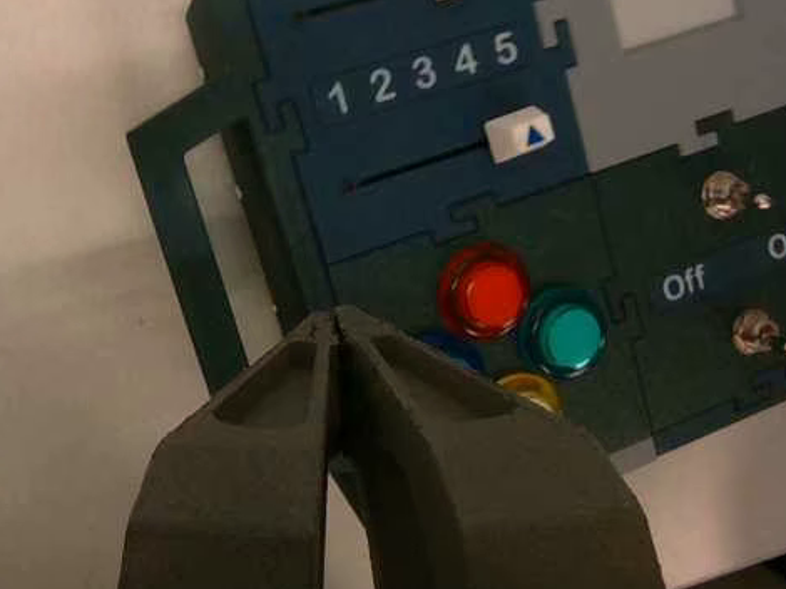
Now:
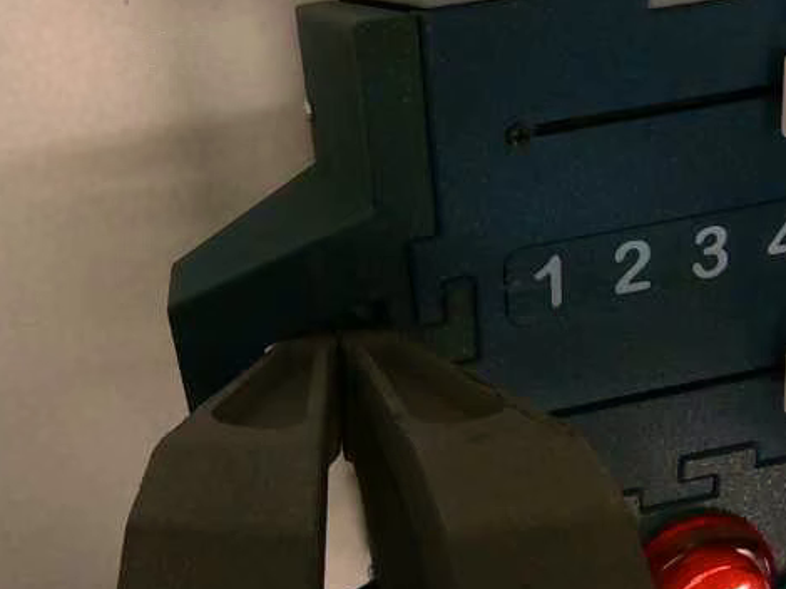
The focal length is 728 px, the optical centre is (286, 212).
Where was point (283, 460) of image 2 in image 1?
on the gripper
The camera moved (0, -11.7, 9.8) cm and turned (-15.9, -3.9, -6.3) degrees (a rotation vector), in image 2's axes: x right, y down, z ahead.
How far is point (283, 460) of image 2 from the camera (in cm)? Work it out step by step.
In image 1: it moves with the camera, so can't triangulate
Depth ≈ 7.9 cm
